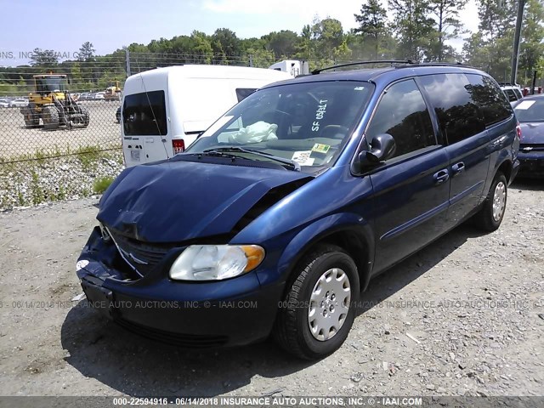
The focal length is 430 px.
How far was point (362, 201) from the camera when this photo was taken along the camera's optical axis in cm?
294

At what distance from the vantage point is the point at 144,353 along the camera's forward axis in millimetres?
2955

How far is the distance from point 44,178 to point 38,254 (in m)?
4.23

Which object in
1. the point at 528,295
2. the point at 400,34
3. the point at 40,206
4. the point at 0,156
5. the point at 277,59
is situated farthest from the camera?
the point at 400,34

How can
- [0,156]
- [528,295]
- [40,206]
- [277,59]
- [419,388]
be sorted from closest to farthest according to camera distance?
[419,388] < [528,295] < [40,206] < [0,156] < [277,59]

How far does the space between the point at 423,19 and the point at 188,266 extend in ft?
156

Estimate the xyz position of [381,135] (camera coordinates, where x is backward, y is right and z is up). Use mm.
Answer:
(-3049, 783, 490)

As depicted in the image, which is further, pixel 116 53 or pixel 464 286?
pixel 116 53

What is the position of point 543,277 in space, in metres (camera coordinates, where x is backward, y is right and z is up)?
(-3.92, 2.50, -0.68)

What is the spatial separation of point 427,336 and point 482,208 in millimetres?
2390

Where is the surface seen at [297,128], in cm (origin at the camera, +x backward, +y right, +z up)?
(-341, 20, 60)

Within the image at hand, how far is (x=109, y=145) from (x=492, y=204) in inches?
381

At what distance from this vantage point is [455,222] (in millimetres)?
4273

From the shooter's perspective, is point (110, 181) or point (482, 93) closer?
point (482, 93)

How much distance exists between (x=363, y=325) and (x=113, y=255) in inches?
75.1

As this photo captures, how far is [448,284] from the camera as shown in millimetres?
3881

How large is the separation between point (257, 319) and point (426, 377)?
1.13 m

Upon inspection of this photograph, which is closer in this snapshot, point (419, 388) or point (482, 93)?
point (419, 388)

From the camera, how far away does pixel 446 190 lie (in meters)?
3.86

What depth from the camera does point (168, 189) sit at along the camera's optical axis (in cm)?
286

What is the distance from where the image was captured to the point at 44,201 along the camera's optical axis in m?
7.43

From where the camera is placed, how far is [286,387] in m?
2.58

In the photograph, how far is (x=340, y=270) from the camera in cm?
285
